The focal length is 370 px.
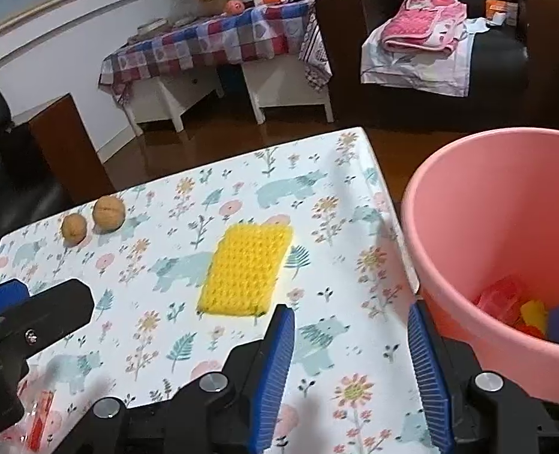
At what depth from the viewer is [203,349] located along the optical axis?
23.6 centimetres

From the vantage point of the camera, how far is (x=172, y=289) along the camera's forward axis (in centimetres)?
28.8

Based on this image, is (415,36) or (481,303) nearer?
(481,303)

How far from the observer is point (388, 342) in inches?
7.66

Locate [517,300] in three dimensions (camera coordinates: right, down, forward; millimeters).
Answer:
(261, 85, 344)

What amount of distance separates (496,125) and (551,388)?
3.956 ft

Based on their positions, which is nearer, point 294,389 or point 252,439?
point 252,439

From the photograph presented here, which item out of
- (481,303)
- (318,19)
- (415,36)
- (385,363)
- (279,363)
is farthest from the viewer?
(318,19)

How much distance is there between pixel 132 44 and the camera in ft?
5.89

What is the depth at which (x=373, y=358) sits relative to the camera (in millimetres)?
193

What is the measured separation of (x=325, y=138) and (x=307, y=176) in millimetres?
56

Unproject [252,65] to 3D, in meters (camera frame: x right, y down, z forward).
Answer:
(-0.138, -0.685, 1.477)

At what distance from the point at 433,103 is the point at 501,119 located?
0.818 ft

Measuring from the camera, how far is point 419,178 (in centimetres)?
24.1

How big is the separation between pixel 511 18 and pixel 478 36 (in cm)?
25.8

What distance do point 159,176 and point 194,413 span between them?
1.65m

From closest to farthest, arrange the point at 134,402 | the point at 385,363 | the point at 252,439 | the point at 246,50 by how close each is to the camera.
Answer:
the point at 252,439 < the point at 385,363 < the point at 134,402 < the point at 246,50

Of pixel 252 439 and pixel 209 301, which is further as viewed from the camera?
pixel 209 301

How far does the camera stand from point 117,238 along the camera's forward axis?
0.36m

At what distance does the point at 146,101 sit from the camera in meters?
1.89

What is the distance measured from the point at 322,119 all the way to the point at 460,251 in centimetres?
134.3

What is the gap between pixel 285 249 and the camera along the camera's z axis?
277 mm

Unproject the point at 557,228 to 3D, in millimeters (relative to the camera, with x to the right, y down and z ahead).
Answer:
(263, 3, 281)
